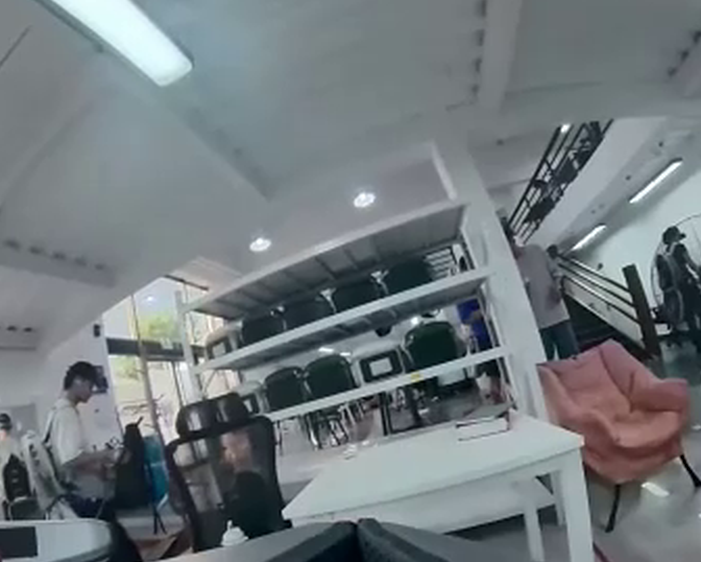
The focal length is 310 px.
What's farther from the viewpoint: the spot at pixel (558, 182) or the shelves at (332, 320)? The spot at pixel (558, 182)
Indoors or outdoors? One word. Indoors
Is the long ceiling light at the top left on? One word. Yes
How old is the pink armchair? The photo can't show how old the armchair is.
